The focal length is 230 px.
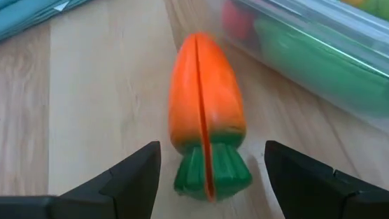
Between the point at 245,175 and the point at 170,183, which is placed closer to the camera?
the point at 245,175

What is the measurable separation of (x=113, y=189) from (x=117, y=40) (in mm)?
128

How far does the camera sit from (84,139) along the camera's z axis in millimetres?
133

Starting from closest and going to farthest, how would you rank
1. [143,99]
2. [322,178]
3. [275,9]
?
1. [322,178]
2. [275,9]
3. [143,99]

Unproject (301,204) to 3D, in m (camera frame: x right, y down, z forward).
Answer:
(0.036, 0.032, 0.076)

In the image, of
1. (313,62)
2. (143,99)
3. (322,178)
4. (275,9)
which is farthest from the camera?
(143,99)

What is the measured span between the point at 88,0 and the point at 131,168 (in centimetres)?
16.1

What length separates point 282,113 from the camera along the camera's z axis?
136mm

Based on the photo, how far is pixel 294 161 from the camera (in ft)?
0.267

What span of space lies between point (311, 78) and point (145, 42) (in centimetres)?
10.9

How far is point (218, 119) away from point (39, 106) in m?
0.118

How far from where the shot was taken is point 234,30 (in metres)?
0.136

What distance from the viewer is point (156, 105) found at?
0.462ft

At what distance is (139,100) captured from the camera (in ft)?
0.468

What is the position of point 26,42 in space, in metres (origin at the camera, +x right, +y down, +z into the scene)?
(-0.123, -0.049, 0.164)

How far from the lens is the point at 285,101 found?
5.47 inches

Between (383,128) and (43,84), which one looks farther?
(43,84)

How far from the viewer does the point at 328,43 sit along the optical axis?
87 millimetres

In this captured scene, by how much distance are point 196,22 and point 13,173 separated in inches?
5.90

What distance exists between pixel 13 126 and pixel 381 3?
0.211 meters

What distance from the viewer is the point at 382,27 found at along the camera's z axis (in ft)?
0.241

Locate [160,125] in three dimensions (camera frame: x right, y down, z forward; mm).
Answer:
(-21, 10, 136)
